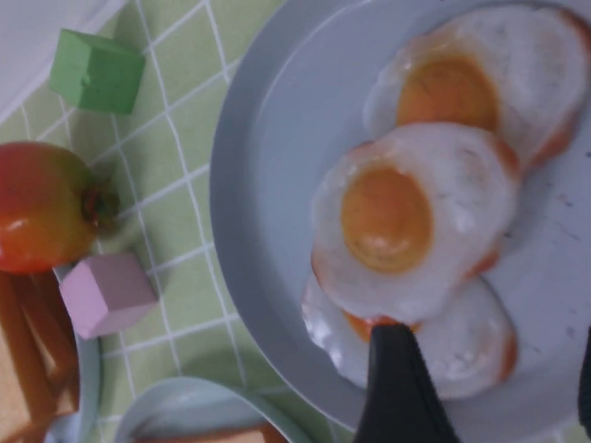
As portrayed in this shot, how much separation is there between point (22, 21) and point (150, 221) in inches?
5.66

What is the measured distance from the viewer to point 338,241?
0.743 ft

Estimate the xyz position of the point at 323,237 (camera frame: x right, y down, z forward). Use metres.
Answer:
(0.012, 0.006, 0.230)

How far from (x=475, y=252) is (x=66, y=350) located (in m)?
0.262

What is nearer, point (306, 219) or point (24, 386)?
point (306, 219)

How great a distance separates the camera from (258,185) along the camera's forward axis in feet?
0.886

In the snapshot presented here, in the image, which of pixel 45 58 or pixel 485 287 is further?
pixel 45 58

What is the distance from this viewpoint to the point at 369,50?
0.760 ft

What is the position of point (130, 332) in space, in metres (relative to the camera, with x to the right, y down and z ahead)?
(-0.103, 0.070, 0.345)

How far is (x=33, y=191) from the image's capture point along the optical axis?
0.297 metres

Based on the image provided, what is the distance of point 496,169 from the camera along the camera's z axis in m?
0.188

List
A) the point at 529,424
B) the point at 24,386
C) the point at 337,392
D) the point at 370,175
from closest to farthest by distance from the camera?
the point at 529,424, the point at 370,175, the point at 337,392, the point at 24,386

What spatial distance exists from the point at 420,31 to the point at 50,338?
27.8cm

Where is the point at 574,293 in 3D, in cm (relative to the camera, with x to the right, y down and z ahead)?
(9.3, 2.4, 19.1)

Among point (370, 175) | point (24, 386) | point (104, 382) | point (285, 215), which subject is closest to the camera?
point (370, 175)

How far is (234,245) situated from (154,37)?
135mm

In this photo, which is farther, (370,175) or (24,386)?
(24,386)

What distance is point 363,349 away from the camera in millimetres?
235

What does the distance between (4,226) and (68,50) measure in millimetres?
102

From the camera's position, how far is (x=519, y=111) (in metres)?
0.193

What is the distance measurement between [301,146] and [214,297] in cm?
9.9

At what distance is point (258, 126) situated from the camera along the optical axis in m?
0.266

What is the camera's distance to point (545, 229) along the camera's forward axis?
0.196m
